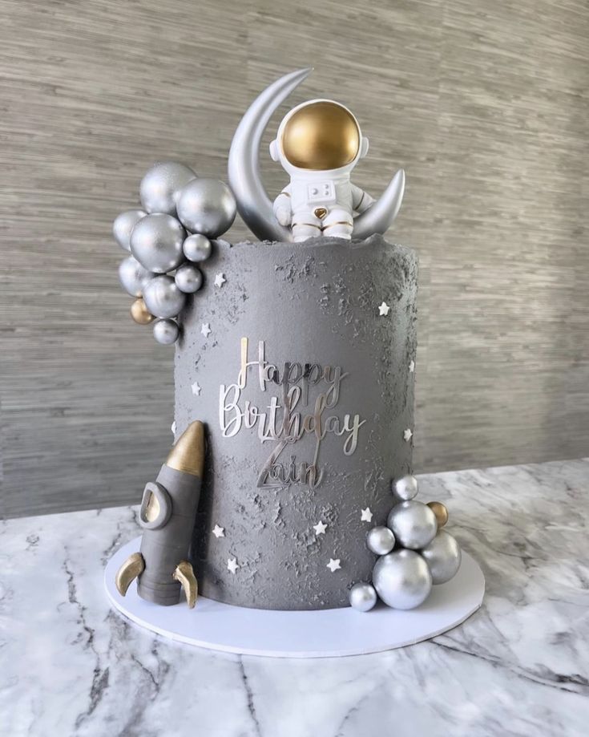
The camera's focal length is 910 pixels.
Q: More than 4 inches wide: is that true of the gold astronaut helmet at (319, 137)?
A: no
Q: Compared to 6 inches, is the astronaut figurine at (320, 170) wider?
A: no
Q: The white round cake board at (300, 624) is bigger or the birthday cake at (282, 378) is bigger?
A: I think the birthday cake.
